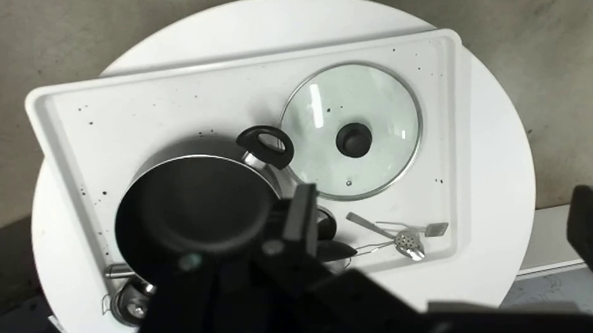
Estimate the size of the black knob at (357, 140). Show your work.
Actual size ≈ 5.9 cm
Opposite edges: (336, 140), (371, 140)
Size in pixels = 371 - 336 = 35 px
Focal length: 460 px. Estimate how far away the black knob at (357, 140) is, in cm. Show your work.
Depth = focal length × actual size / size in pixels = 460 × 5.9 / 35 = 77.5 cm
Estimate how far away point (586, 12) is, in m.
1.580
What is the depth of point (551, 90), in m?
1.674
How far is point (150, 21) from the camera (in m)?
1.368
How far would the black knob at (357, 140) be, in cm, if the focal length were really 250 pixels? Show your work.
Depth = focal length × actual size / size in pixels = 250 × 5.9 / 35 = 42.1 cm
